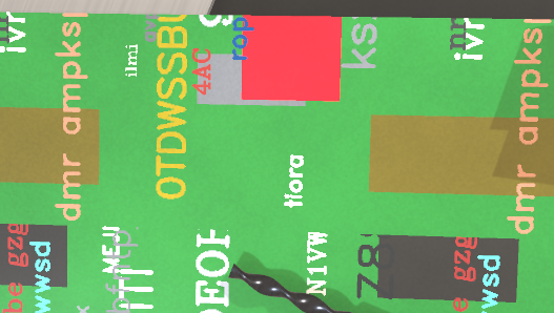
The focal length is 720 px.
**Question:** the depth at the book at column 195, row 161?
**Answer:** Measured from the camera, the book at column 195, row 161 is 16.7cm away.

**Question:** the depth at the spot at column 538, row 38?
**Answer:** Measured from the camera, the spot at column 538, row 38 is 15.9cm away.

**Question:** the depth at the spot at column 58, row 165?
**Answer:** Measured from the camera, the spot at column 58, row 165 is 16.9cm away.

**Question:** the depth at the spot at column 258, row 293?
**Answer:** Measured from the camera, the spot at column 258, row 293 is 16.6cm away.

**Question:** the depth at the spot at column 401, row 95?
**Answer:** Measured from the camera, the spot at column 401, row 95 is 16.2cm away.

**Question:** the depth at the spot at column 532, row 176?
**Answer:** Measured from the camera, the spot at column 532, row 176 is 16.0cm away.

